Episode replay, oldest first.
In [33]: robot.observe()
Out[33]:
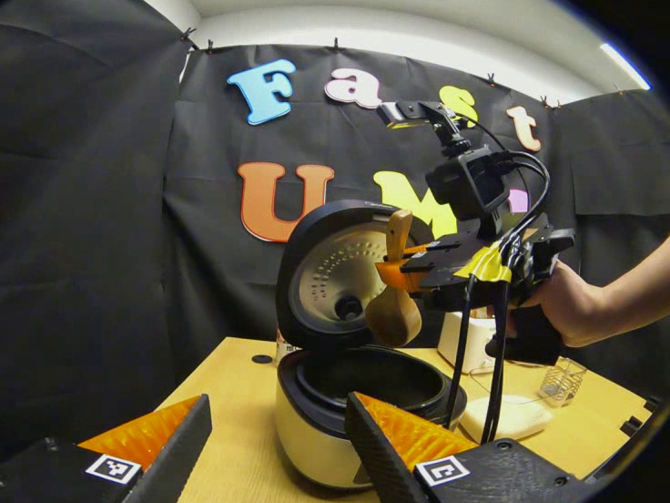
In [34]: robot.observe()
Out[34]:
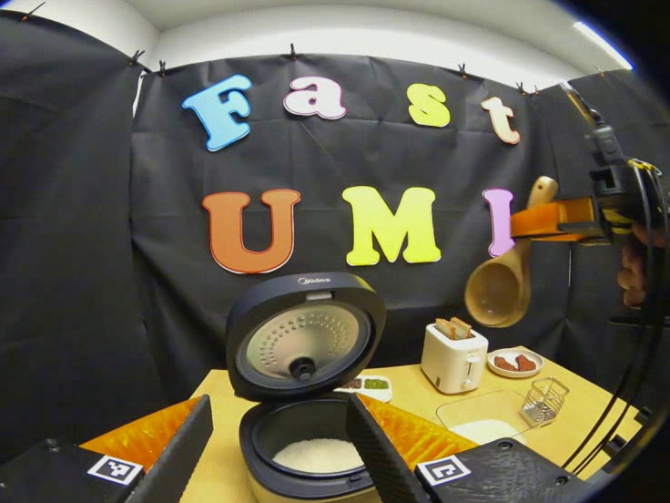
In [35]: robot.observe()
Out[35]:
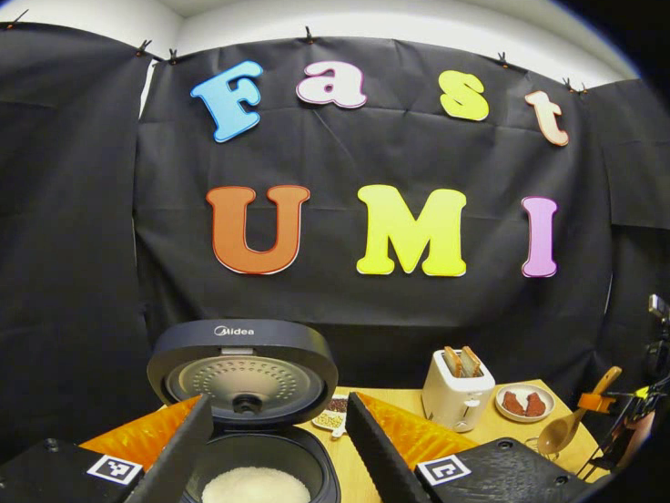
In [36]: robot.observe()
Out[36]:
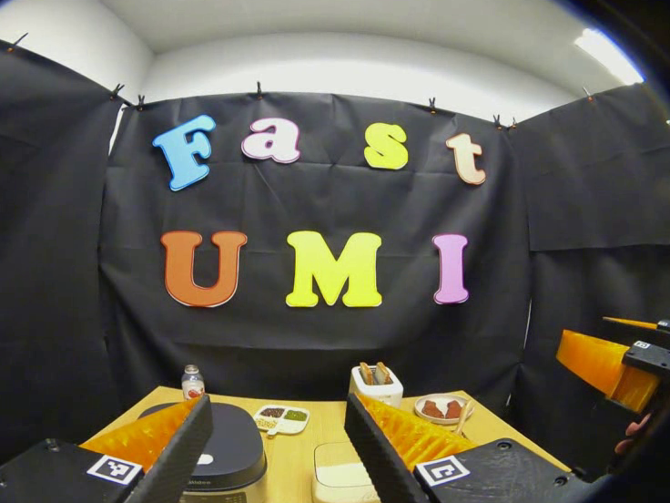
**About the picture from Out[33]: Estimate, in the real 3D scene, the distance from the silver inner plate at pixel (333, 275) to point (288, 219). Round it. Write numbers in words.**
Fifty-six centimetres

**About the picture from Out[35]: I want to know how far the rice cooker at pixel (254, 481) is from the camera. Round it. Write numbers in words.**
Thirty centimetres

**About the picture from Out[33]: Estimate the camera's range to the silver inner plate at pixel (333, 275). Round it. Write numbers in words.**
Thirty-seven centimetres

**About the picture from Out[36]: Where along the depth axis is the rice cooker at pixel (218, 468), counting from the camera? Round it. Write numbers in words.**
Twenty-six centimetres

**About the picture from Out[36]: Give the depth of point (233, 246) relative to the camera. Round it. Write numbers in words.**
Ninety-two centimetres

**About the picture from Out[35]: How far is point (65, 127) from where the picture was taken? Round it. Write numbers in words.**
Forty-seven centimetres

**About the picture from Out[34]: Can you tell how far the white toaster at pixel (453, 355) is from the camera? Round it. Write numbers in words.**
Sixty-one centimetres

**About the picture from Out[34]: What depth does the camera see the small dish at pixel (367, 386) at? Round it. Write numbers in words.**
Sixty-seven centimetres

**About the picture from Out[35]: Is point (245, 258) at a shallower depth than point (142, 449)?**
No

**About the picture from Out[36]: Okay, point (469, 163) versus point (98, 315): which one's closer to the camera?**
Point (98, 315)

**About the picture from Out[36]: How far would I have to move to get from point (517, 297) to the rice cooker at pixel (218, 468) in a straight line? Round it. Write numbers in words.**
One hundred eight centimetres

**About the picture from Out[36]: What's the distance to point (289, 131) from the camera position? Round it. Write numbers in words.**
Ninety-nine centimetres

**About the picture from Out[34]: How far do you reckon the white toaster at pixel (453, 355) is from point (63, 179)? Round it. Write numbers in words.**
One hundred thirteen centimetres

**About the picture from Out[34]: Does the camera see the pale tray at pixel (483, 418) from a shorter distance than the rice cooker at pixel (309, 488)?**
No

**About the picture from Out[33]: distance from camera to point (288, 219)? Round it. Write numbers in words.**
Ninety centimetres

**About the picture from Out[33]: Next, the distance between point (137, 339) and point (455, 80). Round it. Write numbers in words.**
One hundred sixty-three centimetres

